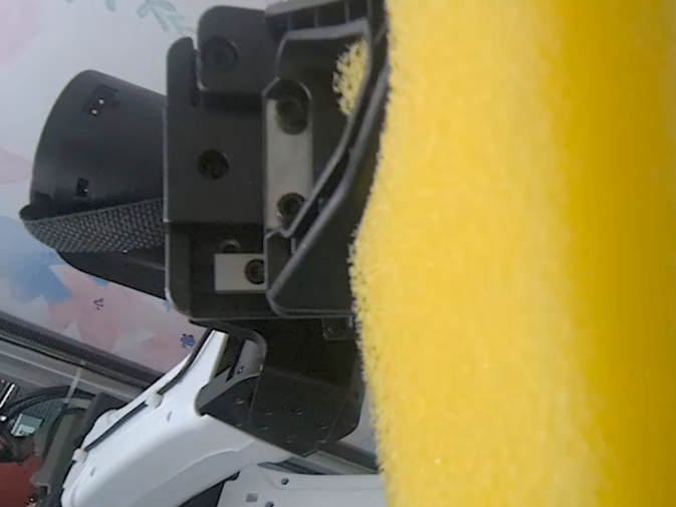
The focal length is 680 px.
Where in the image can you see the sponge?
[562, 312]

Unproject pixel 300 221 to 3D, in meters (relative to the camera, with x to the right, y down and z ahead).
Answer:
(-0.006, -0.005, 0.135)

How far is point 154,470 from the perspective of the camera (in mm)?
403

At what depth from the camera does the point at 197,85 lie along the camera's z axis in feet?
0.58

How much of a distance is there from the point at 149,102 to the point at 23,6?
406 millimetres

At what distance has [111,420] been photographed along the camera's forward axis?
0.44 m

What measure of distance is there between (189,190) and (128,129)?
73 mm

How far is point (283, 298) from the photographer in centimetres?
15.4

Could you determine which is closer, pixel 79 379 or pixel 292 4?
pixel 292 4

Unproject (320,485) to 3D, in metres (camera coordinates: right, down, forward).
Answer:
(-0.008, 0.146, 0.468)

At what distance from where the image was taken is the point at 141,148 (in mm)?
246

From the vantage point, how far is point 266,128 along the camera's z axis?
6.32 inches

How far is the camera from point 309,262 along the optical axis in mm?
142

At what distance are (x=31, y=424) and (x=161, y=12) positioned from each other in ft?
1.28

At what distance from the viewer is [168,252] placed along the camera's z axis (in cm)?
18.3

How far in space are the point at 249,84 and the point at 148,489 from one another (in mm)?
310

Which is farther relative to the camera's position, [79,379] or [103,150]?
[79,379]
